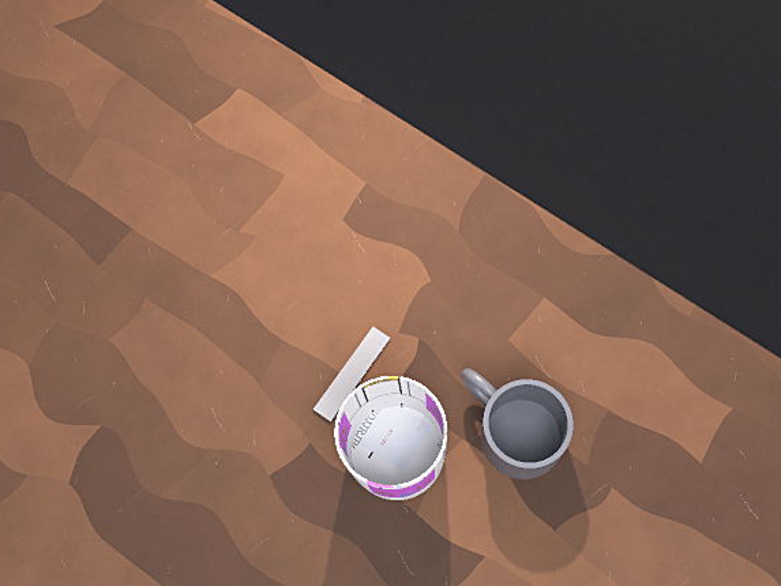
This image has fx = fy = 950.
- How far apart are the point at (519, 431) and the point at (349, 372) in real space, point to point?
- roughly 16 cm
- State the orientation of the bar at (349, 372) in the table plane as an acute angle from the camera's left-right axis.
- roughly 55 degrees
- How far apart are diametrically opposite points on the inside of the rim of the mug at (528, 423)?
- roughly 6 cm
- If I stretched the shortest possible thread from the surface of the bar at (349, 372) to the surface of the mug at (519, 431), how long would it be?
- roughly 8 cm
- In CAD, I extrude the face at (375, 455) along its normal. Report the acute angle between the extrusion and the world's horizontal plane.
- roughly 90 degrees
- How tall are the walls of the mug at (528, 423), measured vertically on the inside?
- roughly 6 cm
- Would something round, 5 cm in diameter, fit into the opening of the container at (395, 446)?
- yes
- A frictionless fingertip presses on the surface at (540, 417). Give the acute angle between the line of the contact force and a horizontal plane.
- roughly 89 degrees
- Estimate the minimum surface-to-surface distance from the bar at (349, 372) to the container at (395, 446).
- roughly 2 cm
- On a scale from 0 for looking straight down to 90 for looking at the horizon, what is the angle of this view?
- roughly 19 degrees
